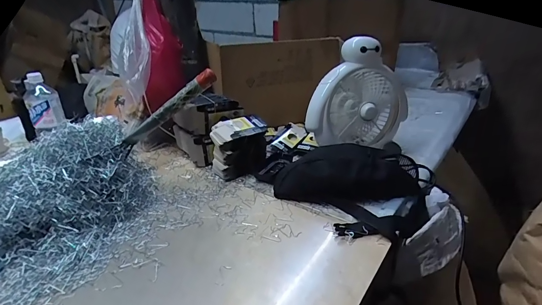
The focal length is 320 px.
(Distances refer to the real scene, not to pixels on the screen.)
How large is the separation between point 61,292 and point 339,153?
20.01 inches

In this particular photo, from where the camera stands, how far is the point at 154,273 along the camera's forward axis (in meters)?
0.467

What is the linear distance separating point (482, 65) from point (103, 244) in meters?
1.501

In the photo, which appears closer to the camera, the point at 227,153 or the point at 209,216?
the point at 209,216

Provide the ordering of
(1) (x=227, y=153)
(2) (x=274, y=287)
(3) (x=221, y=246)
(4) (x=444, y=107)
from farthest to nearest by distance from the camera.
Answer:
1. (4) (x=444, y=107)
2. (1) (x=227, y=153)
3. (3) (x=221, y=246)
4. (2) (x=274, y=287)

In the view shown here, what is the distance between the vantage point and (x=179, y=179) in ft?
2.308

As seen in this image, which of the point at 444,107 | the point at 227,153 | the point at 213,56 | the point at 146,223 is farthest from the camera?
the point at 444,107

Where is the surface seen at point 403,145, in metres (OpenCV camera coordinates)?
(0.345, -0.019, 0.824)

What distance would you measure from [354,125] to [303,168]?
0.236 meters

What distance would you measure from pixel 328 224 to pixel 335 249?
57mm

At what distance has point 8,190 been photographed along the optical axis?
0.490 meters

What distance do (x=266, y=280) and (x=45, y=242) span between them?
1.154 ft

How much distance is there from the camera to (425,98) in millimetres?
1202

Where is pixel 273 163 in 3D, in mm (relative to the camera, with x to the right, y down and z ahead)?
(6, 26, 734)

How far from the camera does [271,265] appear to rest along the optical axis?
48.5 cm

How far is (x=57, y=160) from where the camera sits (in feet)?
1.765

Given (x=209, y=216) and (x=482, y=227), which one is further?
(x=482, y=227)

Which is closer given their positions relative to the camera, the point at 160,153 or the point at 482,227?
the point at 160,153

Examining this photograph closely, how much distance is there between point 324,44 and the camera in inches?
35.80

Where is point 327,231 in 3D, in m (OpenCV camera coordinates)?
(0.097, 0.136, 0.548)

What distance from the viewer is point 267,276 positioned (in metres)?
0.465

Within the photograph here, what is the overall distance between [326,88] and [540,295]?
0.743 metres

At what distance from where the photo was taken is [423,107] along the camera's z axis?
1.134m
